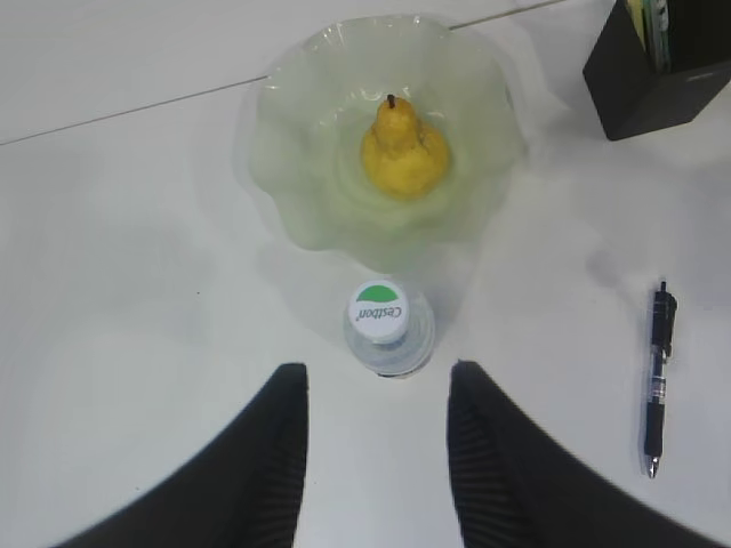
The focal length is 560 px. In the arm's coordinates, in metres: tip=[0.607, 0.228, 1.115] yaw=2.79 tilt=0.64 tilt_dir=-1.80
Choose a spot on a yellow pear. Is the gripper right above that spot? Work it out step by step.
Yellow pear: at (403, 154)
Going straight down, the gripper lands at: (407, 407)
Error right in the picture ≈ 0.001 m
Error up in the picture ≈ 0.186 m
Picture right, in the arm's axes = (cos(yaw), sin(yaw)) = (cos(2.79), sin(2.79)) = (-0.939, 0.344)
Picture up, in the arm's axes = (-sin(yaw), cos(yaw)) = (-0.344, -0.939)
Move = error right × picture right + error up × picture up = 0.001 × (-0.939, 0.344) + 0.186 × (-0.344, -0.939) = (-0.065, -0.174) m
New position = tip + move = (0.607, 0.228) + (-0.065, -0.174) = (0.542, 0.054) m
Length of the move = √((-0.065)² + (-0.174)²) = 0.186 m
Lined up (within 0.02 m)? 0.186 ≥ 0.02, so no
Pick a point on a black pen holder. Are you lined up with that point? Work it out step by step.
Black pen holder: at (658, 85)
Going straight down, the gripper lands at: (407, 407)
Error right in the picture ≈ 0.179 m
Error up in the picture ≈ 0.219 m
Picture right, in the arm's axes = (cos(yaw), sin(yaw)) = (cos(2.79), sin(2.79)) = (-0.939, 0.344)
Picture up, in the arm's axes = (-sin(yaw), cos(yaw)) = (-0.344, -0.939)
Move = error right × picture right + error up × picture up = 0.179 × (-0.939, 0.344) + 0.219 × (-0.344, -0.939) = (-0.243, -0.144) m
New position = tip + move = (0.607, 0.228) + (-0.243, -0.144) = (0.364, 0.084) m
Length of the move = √((-0.243)² + (-0.144)²) = 0.282 m
Lined up (within 0.02 m)? 0.282 ≥ 0.02, so no
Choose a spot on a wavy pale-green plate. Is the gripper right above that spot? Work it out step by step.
Wavy pale-green plate: at (297, 194)
Going straight down, the gripper lands at: (407, 407)
Error right in the picture ≈ -0.087 m
Error up in the picture ≈ 0.168 m
Picture right, in the arm's axes = (cos(yaw), sin(yaw)) = (cos(2.79), sin(2.79)) = (-0.939, 0.344)
Picture up, in the arm's axes = (-sin(yaw), cos(yaw)) = (-0.344, -0.939)
Move = error right × picture right + error up × picture up = -0.087 × (-0.939, 0.344) + 0.168 × (-0.344, -0.939) = (0.024, -0.188) m
New position = tip + move = (0.607, 0.228) + (0.024, -0.188) = (0.631, 0.040) m
Length of the move = √(0.024² + (-0.188)²) = 0.190 m
Lined up (within 0.02 m)? 0.190 ≥ 0.02, so no
